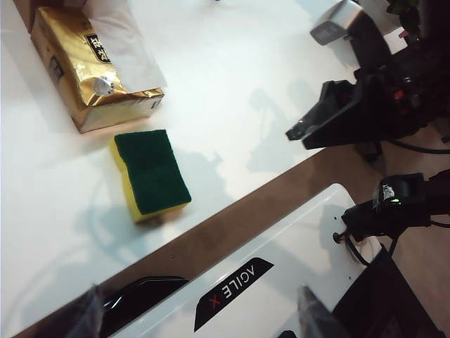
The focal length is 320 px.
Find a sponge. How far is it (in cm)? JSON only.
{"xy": [151, 174], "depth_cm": 39.0}
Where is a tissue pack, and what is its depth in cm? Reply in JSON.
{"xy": [88, 67], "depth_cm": 35.8}
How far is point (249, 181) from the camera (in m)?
0.507
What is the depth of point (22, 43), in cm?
38.8
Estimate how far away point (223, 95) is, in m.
0.546
